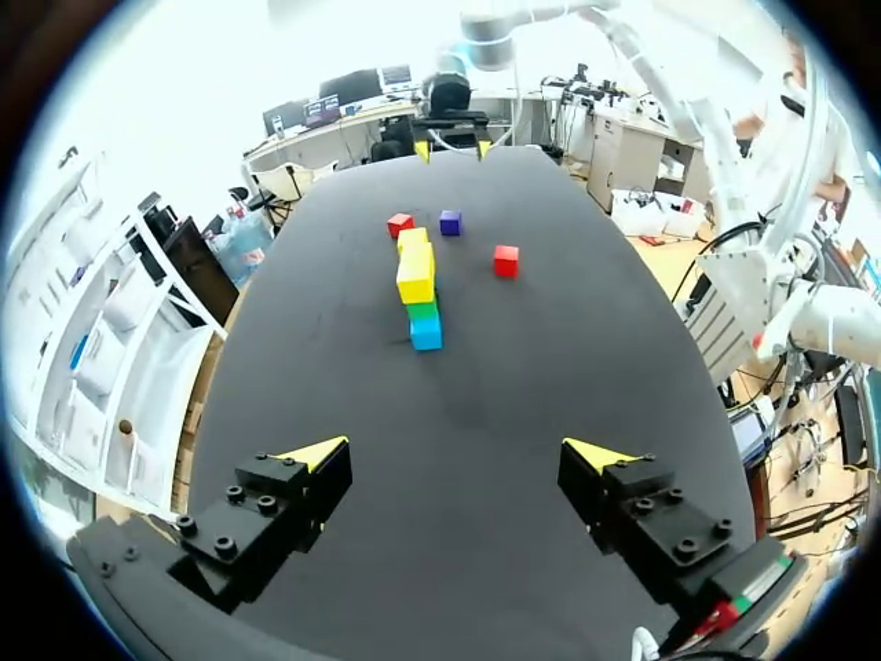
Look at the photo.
The width across the yellow cube located at x=417, y=260 works out to 34 millimetres.
The straight-line distance between the purple cube located at x=450, y=219 and the yellow cube located at x=417, y=260 is 186 millimetres.
Comparing the yellow cube located at x=417, y=260 with the purple cube located at x=450, y=219, the nearer to the camera is the yellow cube.
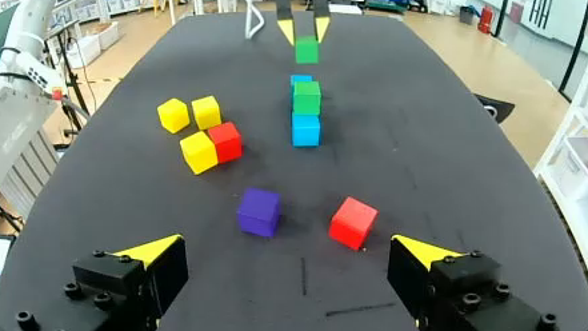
The width across the red cube located at x=352, y=223 works out to 31 millimetres.
The straight-line distance between the red cube located at x=352, y=223 and the purple cube located at x=258, y=214 is 78 millimetres.
Comparing the small yellow cube located at x=175, y=120 with the purple cube located at x=258, y=214, the nearer to the camera is the purple cube.
